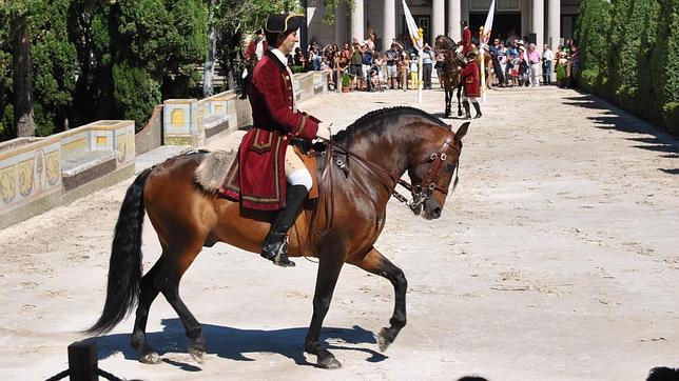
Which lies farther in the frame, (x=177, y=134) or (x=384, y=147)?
(x=177, y=134)

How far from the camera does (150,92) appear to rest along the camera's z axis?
96.8 ft

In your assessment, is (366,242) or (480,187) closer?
(366,242)

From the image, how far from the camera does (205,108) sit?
2841cm

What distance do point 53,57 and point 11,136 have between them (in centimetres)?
194

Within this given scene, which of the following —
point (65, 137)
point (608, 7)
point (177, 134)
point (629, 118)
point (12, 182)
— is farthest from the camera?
point (608, 7)

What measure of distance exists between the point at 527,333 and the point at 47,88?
19.8m

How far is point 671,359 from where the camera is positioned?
34.2ft

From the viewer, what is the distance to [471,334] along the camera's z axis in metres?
11.2

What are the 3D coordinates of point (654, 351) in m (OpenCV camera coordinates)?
(2.44, 1.25, 10.64)

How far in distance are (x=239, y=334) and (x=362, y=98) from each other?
1182 inches

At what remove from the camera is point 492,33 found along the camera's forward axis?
68938 mm

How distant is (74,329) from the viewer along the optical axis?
11508mm

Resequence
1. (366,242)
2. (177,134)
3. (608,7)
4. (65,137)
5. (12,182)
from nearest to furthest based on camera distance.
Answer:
(366,242)
(12,182)
(65,137)
(177,134)
(608,7)

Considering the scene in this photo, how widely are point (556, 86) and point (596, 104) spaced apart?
9.40 metres

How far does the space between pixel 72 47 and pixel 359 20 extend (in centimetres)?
3200

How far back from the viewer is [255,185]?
10016 mm

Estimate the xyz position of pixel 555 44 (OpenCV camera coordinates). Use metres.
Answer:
(9.58, -6.49, 60.91)

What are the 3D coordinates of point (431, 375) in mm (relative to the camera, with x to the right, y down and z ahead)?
(667, 1338, 9914)

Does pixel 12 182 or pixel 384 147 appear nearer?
pixel 384 147

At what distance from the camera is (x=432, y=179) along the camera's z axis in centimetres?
1034

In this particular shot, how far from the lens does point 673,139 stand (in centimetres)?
2786

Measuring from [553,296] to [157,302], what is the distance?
3.66 m
